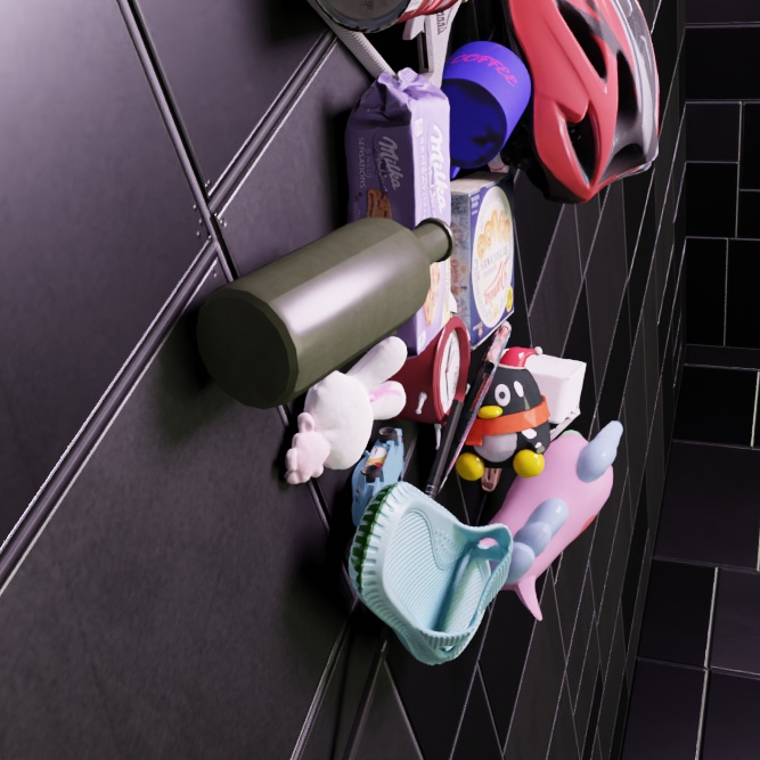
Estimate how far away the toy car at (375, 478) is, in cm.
80.2
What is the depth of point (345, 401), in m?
0.694
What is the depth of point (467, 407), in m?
0.934
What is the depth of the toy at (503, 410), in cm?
103.6
